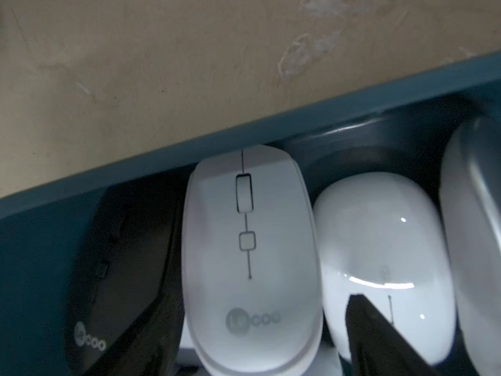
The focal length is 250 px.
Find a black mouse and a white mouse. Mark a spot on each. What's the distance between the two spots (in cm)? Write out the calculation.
Black mouse: at (129, 252), depth ≈ 10.9 cm
White mouse: at (251, 277), depth ≈ 9.8 cm
Gap across the image ≈ 5.5 cm
Depth gap = 10.9 - 9.8 = 1.1 cm
Total distance = sqrt(gap across the image^2 + depth gap^2) = sqrt(5.5^2 + 1.1^2) = 5.6 cm
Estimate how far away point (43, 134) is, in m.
0.131
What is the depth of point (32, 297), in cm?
10.5
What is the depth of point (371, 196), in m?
0.110
